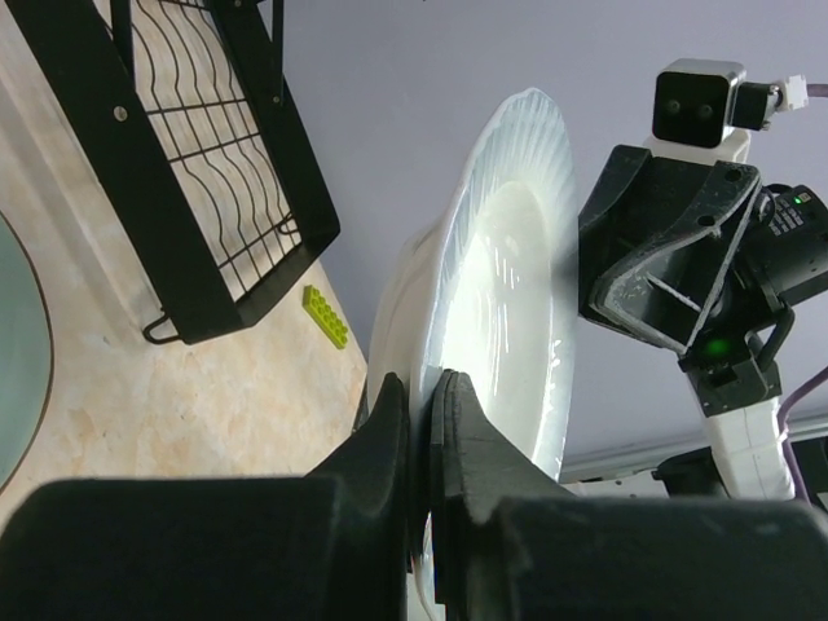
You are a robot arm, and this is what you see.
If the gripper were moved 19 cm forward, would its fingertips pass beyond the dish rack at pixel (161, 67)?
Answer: No
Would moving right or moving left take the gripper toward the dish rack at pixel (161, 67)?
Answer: Left
